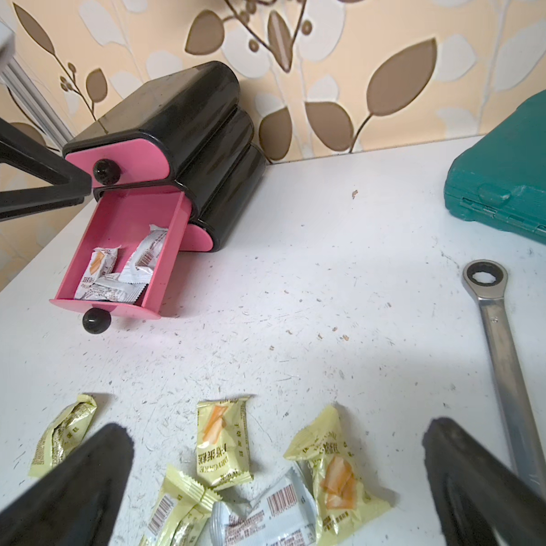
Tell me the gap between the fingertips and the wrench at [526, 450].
21.7 cm

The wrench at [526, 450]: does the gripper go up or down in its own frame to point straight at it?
down

